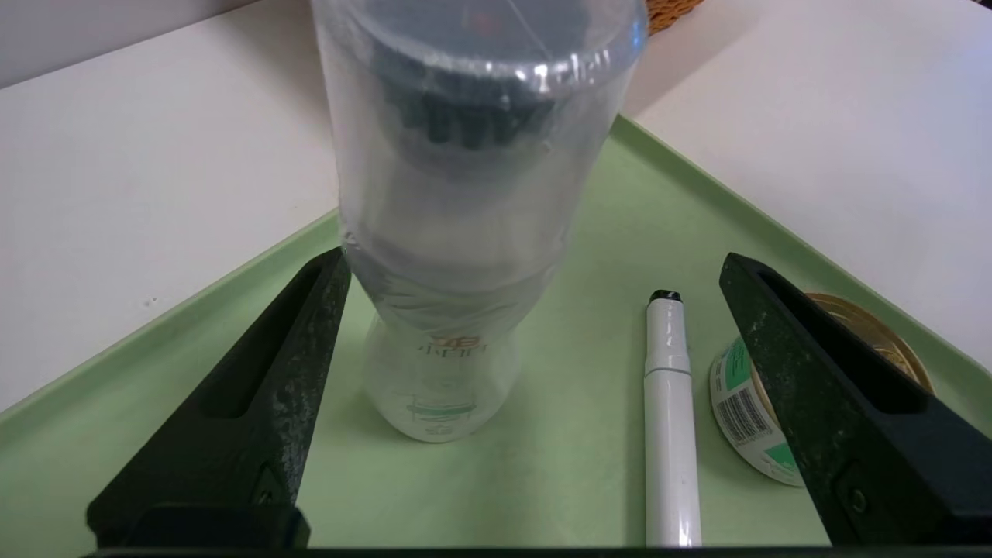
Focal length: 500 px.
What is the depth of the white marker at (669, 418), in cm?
17.7
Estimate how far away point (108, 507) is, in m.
0.061
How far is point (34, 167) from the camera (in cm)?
21.8
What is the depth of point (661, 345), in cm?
19.1
